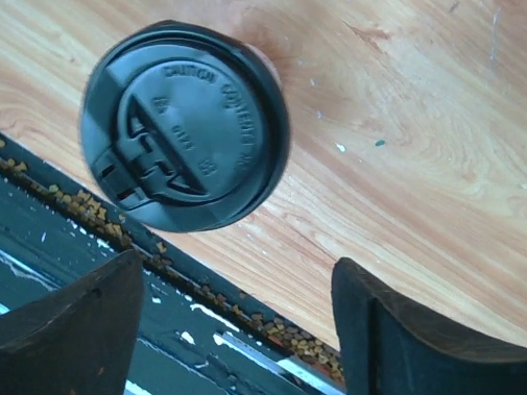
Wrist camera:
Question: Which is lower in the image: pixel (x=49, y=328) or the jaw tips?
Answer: Pixel (x=49, y=328) is lower in the image.

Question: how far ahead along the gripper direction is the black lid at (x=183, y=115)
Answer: Still 6.0 cm.

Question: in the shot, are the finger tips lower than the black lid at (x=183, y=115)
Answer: Yes.

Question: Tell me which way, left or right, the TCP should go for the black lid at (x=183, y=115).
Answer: I'm going with left.

